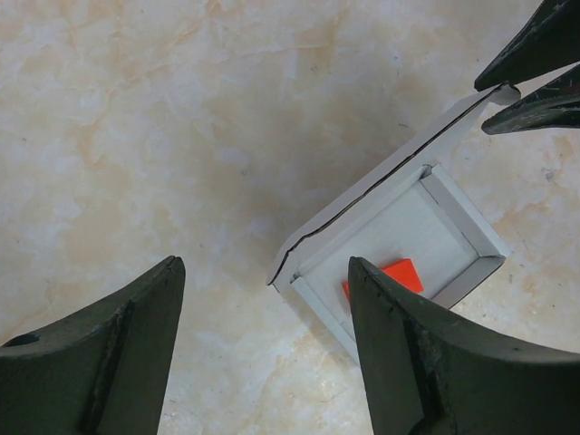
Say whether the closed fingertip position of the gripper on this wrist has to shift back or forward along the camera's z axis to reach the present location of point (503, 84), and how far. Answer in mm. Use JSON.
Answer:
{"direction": "forward", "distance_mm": 36}

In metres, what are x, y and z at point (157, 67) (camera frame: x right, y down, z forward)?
(-0.105, -0.118, 0.301)

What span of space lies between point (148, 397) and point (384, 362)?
0.212ft

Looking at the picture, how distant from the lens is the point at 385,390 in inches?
4.13

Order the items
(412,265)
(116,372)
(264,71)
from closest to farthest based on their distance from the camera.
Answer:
(116,372)
(412,265)
(264,71)

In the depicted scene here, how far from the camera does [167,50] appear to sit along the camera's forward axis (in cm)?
30.3

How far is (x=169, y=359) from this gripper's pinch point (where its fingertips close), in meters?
0.047

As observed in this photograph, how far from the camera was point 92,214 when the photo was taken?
28.2 cm

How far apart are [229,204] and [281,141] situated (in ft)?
0.204

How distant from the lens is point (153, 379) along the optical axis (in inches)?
4.28

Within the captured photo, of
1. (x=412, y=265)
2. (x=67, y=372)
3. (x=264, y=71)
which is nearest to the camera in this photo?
(x=67, y=372)

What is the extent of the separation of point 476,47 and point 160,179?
27.2 cm

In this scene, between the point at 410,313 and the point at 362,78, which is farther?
the point at 362,78

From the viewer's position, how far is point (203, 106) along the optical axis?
0.300m

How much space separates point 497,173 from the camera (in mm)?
311

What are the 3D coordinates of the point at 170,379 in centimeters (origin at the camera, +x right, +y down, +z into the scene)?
(-8.5, 11.5, 27.2)

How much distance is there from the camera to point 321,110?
307 mm

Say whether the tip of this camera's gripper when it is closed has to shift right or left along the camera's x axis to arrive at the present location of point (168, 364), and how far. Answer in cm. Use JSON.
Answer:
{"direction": "left", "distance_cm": 3.0}

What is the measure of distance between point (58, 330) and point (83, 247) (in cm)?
22.5

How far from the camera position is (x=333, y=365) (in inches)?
11.12

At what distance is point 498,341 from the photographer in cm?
7.8

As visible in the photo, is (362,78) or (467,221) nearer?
(467,221)

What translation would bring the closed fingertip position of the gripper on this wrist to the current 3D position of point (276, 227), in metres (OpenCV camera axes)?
(0.000, -0.012, 0.143)

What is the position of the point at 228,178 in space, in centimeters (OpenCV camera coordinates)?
(-4.7, -3.0, 29.4)

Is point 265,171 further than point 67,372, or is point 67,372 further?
point 265,171

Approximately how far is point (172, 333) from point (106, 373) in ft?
0.176

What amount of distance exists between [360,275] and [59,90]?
0.934ft
